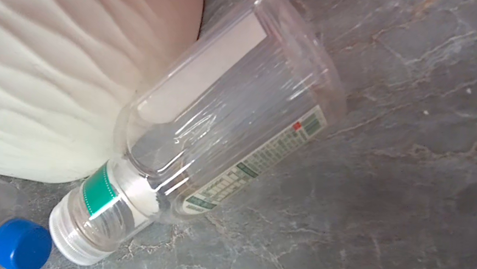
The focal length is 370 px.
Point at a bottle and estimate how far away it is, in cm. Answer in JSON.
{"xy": [249, 95], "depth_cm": 15.5}
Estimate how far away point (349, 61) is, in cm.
19.2
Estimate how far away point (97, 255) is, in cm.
20.7
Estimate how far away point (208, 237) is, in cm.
21.0
